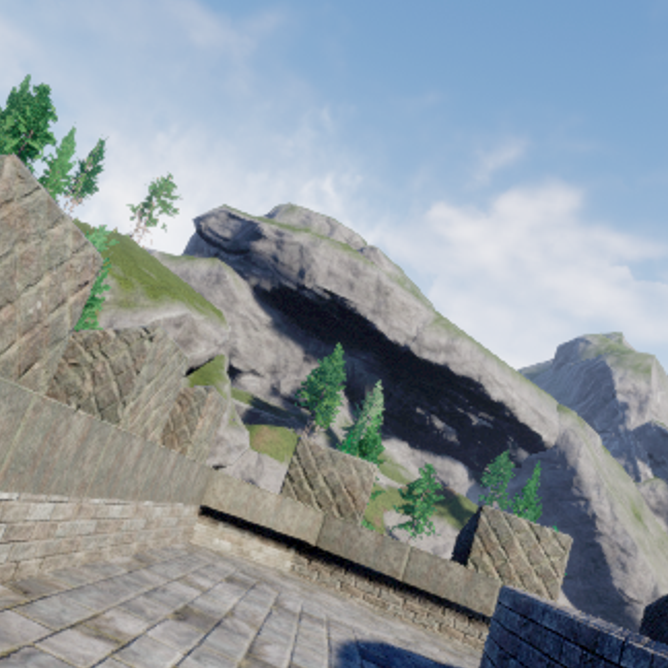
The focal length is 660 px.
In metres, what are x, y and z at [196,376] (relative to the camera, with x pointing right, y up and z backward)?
(-14.04, -4.15, -64.08)

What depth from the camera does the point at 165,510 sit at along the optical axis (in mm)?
6993

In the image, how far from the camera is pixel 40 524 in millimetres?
3803

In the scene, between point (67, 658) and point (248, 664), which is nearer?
point (67, 658)

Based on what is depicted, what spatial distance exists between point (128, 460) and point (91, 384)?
911mm

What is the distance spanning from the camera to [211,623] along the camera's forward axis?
15.8 feet

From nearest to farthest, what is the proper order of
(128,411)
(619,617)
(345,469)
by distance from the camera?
(128,411), (345,469), (619,617)

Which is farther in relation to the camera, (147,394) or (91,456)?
(147,394)

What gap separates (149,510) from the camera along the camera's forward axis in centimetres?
630

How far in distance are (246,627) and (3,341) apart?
3072 millimetres

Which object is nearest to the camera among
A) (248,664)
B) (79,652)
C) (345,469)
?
(79,652)

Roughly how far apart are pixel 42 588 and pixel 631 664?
3.10 meters

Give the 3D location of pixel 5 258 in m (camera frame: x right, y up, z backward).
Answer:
(-1.63, 0.37, -3.02)

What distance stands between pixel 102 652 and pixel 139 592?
1.68 m

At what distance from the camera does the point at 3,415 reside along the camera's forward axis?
2939 millimetres

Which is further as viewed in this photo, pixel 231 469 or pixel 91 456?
pixel 231 469

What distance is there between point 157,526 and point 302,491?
4206 mm

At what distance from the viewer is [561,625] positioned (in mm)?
4022

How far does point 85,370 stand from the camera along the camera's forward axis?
18.4 ft

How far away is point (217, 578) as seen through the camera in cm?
687

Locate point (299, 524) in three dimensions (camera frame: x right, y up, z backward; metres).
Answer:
(-0.61, -2.87, -10.09)

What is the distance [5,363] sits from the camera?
10.9ft

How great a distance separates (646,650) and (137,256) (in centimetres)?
5507
